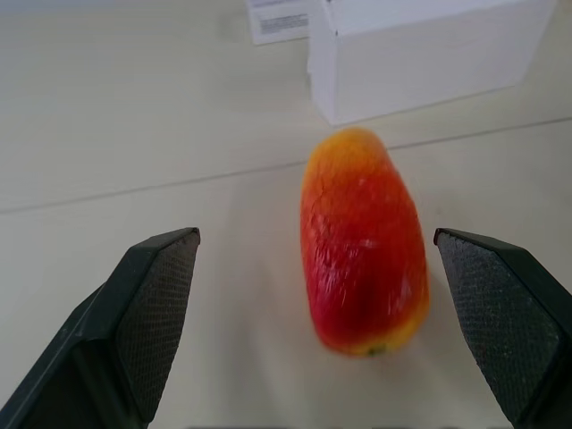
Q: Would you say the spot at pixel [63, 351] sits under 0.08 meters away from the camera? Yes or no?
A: Yes
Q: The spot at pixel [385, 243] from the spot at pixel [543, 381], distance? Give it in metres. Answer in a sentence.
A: distance from the spot at pixel [385, 243] to the spot at pixel [543, 381] is roughly 0.07 meters
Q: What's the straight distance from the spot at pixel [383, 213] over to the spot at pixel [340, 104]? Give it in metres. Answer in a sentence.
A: Taking depth into account, the spot at pixel [383, 213] and the spot at pixel [340, 104] are 0.12 meters apart.
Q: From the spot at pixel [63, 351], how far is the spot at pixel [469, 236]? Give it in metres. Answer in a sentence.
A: The spot at pixel [63, 351] and the spot at pixel [469, 236] sit about 0.09 meters from each other.
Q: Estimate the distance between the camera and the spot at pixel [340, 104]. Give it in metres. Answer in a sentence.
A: The picture puts the spot at pixel [340, 104] at a depth of 0.23 meters.
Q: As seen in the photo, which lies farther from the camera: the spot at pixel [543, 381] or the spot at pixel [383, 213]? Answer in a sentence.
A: Ranking the spot at pixel [543, 381] and the spot at pixel [383, 213] by depth, the farther comes out as the spot at pixel [383, 213].
